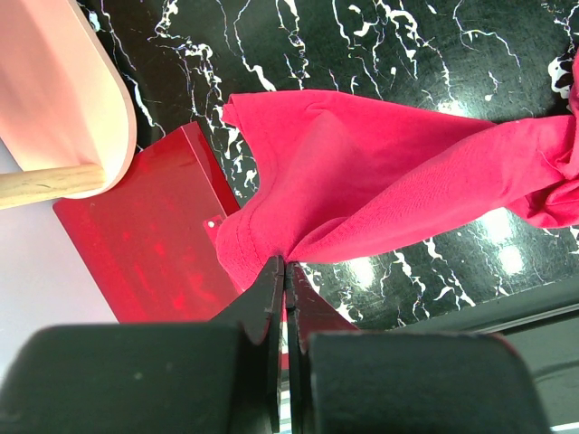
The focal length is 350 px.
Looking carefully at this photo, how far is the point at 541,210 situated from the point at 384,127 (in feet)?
0.513

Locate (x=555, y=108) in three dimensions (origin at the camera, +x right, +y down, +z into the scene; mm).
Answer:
(237, -100, 313)

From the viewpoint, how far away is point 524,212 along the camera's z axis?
0.314m

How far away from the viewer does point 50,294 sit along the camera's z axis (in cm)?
42.5

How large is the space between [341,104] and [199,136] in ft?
0.538

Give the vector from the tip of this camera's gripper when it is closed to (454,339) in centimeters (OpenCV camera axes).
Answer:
(1.8, -0.8, -11.6)

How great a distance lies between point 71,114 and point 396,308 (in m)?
0.428

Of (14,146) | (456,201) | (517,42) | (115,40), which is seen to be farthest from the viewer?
(14,146)

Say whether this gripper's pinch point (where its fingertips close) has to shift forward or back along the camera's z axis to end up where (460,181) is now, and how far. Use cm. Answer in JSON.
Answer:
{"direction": "forward", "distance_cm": 10.0}

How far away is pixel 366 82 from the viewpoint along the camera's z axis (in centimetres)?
34.4

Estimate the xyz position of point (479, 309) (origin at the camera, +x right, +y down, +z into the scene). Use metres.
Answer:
(0.202, 0.096, 0.375)

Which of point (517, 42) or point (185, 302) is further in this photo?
point (185, 302)

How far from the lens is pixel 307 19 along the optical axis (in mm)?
341

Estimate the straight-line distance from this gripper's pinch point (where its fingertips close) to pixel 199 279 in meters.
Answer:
0.315

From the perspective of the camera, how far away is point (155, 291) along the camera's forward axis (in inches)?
18.27

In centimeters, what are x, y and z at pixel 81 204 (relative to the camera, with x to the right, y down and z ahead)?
(-27.3, -2.0, 45.7)

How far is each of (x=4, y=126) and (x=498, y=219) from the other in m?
0.568

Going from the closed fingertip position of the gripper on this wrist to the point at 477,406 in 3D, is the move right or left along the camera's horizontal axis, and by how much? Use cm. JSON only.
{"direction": "right", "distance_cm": 1.8}

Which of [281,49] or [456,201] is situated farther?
[281,49]

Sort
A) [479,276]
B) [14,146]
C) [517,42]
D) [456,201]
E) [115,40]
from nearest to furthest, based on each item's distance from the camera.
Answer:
[456,201]
[517,42]
[479,276]
[115,40]
[14,146]

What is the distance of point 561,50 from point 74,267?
0.588m

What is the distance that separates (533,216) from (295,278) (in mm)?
291

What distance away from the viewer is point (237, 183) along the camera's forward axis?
0.402 meters

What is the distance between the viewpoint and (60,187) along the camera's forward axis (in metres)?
0.346

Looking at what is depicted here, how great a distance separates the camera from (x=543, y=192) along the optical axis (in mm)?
306

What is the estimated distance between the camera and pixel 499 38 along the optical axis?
30.9cm
